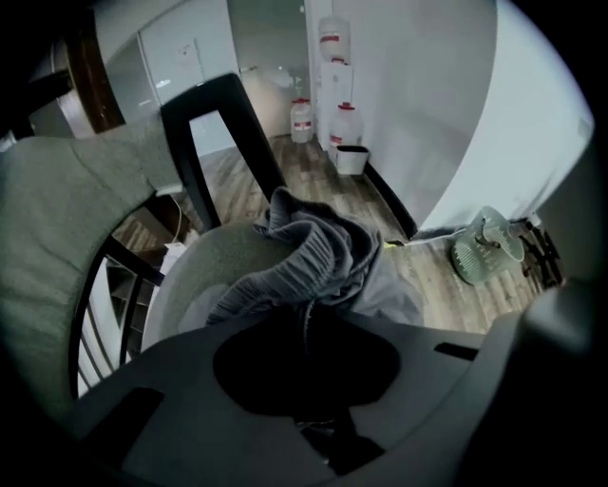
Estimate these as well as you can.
Query: Is point (361, 205) nearer than 400 mm to the camera or not?
Result: No
Query: How far off is point (361, 205) from point (218, 155)?
Result: 1951 mm
Query: From where this photo was taken, how far away is point (218, 155)?
Result: 1625 mm
Query: Assess if point (323, 132) is at a larger distance from the camera than point (199, 129).
Result: No
Query: Give me the depth of point (389, 120).
Result: 615 mm
Query: what depth is point (431, 265) at
Result: 564 mm
